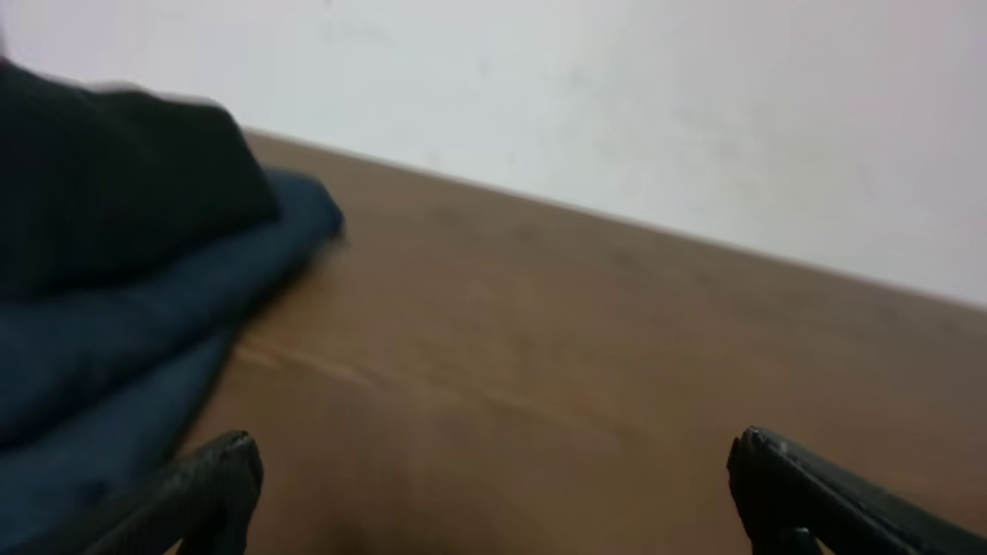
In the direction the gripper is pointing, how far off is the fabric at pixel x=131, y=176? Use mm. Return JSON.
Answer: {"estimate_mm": 183}
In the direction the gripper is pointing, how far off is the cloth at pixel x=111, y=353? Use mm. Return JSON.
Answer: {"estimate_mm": 116}
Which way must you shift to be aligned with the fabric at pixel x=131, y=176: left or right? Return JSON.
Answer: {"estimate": "left"}
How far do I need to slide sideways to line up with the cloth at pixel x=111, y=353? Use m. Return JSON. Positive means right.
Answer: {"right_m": -0.175}
